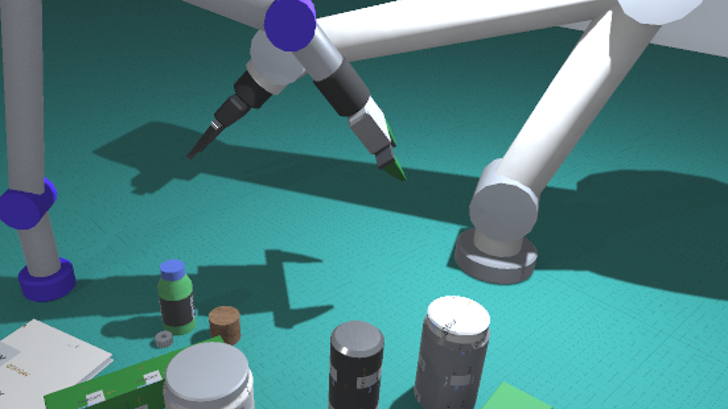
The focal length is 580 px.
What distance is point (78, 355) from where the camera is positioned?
26.82 inches

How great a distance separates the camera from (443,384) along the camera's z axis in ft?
2.04

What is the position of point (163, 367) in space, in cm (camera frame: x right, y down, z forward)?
(-22.5, 18.3, 62.8)

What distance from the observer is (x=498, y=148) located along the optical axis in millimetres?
1384

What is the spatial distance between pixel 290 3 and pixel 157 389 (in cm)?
43.7

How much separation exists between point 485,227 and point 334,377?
1.263ft

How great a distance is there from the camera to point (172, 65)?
75.10 inches

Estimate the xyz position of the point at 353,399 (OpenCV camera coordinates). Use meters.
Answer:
(-0.011, 0.194, 0.568)

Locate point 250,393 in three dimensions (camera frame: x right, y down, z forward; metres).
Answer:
(-0.113, 0.189, 0.563)

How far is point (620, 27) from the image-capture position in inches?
28.04

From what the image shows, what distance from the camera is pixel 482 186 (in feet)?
2.77

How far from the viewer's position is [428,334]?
614 mm

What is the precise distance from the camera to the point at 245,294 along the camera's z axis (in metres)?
0.83

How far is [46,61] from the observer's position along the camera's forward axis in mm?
1886
